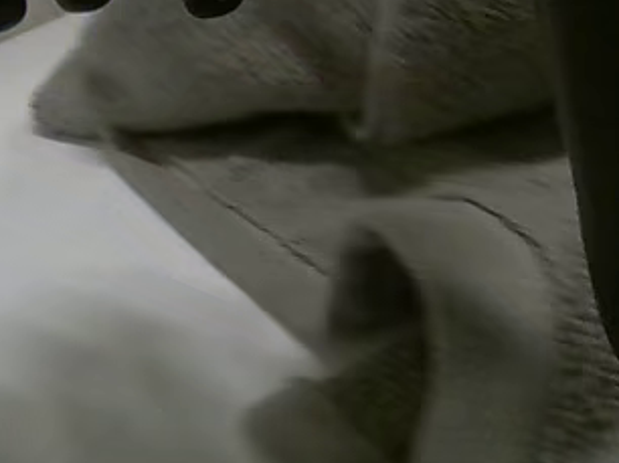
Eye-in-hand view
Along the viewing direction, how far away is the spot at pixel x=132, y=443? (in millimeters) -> About 304 millimeters from the camera.
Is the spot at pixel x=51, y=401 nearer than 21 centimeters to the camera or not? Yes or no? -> no
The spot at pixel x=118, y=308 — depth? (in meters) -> Around 0.376 meters.
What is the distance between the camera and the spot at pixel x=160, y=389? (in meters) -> 0.330 meters from the camera.
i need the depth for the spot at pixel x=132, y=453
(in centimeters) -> I'd estimate 30.0 centimeters.
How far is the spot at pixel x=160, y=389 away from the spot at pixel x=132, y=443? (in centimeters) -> Straight line: 3.1 centimeters.
